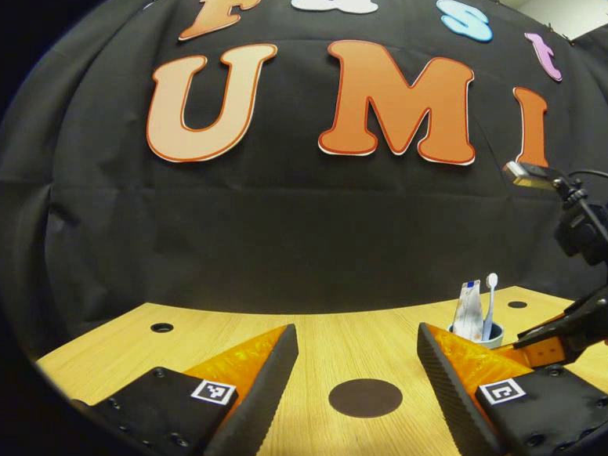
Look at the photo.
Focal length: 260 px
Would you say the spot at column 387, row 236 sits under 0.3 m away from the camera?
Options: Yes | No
No
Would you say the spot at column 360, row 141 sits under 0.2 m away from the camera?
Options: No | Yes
No
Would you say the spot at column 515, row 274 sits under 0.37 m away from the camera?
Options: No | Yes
No
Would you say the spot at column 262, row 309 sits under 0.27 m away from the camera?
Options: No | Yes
No
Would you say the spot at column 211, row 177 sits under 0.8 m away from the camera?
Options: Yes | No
Yes
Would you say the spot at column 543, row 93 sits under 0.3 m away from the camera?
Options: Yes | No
No
